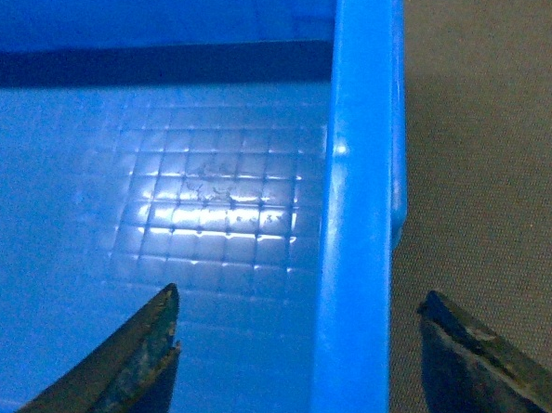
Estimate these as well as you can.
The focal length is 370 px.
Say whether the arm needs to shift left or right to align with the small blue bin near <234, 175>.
left
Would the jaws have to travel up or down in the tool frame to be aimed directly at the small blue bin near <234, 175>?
down
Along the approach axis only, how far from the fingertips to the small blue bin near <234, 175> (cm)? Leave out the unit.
16.9
